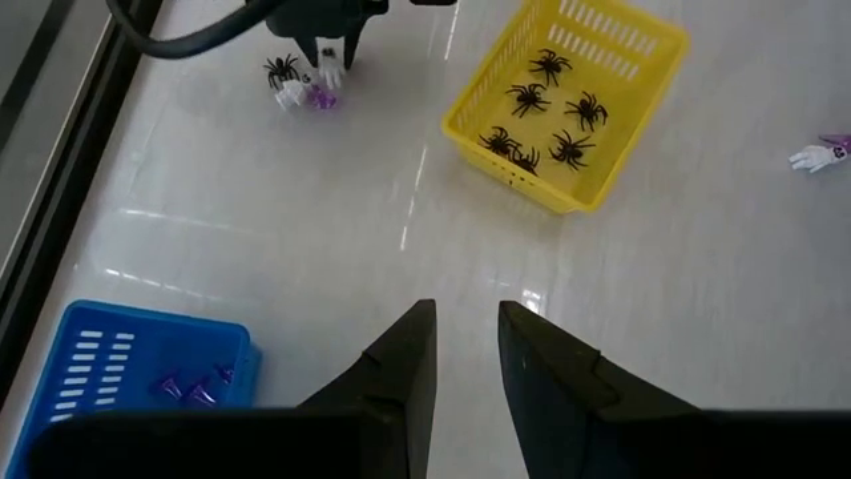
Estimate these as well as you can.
What's the approach distance from the fingertips to the yellow basket near (621, 47) (centimetres)? Tell me briefly.
Answer: 25.3 cm along the approach axis.
what correction lines the end effector up with the blue basket near (125, 346)? horizontal and vertical
Answer in centimetres. Tell me briefly.
Answer: 21.6 cm left and 10.8 cm down, then it's aligned.
How far does the arm still need to advance before the fingertips are even with the black spider near (589, 108) (centimetres)? Answer in a sentence.
Answer: It's 25.5 cm.
how far is the blue basket near (125, 346) in front of gripper along the direction its pointing
Answer in centimetres. Answer in a sentence.
Answer: I'd say 15.0 cm.
Is the target, the black spider near (589, 108), left or right of where the fingers are? Tell me briefly.
Answer: Right for the black spider near (589, 108).
You're looking through the wrist camera. How would you move to aim straight at the yellow basket near (621, 47) (centimetres)? Tell me briefly.
Answer: Roughly 13.2 cm right and 8.4 cm up.
